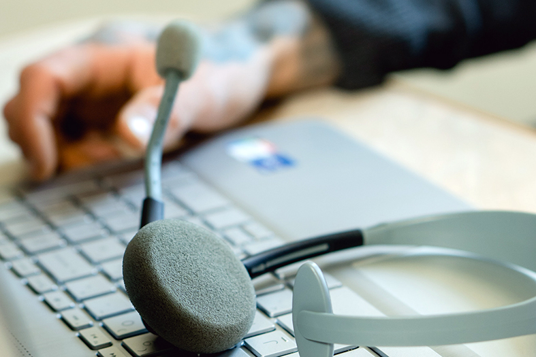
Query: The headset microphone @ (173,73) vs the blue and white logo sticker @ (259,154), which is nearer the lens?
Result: the headset microphone
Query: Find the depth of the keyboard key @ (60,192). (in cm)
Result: 43.3 centimetres
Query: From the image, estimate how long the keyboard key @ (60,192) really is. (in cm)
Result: 3.7 centimetres
